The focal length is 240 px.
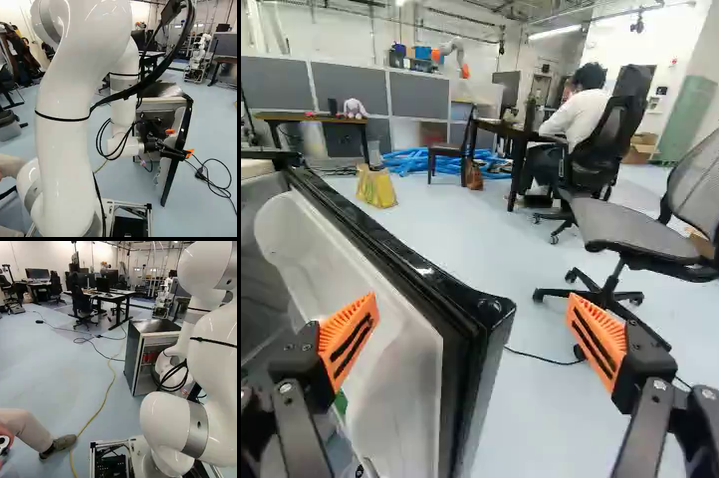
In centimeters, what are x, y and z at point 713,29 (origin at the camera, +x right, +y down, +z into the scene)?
(444.5, -399.5, 452.9)

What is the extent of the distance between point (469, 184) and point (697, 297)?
7.864 feet

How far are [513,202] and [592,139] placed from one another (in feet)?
3.08

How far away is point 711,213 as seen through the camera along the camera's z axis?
2.933ft

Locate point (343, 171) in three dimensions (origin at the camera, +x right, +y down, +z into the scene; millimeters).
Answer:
(-1812, -881, 3115)

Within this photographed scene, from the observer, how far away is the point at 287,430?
0.08 m

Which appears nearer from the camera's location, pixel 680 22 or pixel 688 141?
pixel 680 22

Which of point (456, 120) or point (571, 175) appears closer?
point (571, 175)

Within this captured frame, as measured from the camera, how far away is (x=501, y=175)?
361.0 cm

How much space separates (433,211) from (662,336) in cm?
192.4

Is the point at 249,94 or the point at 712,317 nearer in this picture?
the point at 712,317

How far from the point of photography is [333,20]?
5677 millimetres

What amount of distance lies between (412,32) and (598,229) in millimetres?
8070

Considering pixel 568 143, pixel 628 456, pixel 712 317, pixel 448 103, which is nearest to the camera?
pixel 628 456

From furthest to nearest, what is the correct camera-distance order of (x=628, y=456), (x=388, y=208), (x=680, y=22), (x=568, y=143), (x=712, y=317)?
1. (x=680, y=22)
2. (x=388, y=208)
3. (x=568, y=143)
4. (x=712, y=317)
5. (x=628, y=456)

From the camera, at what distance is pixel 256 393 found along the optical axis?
0.325ft

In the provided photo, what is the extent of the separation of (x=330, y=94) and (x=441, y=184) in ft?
5.56

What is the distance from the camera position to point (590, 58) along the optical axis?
21.034 feet

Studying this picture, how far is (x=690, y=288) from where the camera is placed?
5.368ft

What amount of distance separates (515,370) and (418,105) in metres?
3.60

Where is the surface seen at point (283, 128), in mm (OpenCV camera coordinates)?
(-2307, -1299, 2731)

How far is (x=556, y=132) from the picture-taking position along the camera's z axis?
1.89m

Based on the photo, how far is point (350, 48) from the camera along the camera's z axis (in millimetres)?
6091
